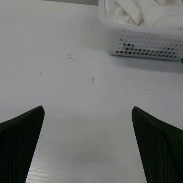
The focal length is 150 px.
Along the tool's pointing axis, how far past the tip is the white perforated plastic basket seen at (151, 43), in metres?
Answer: 0.206 metres
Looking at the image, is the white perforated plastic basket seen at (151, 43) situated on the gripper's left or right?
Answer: Right
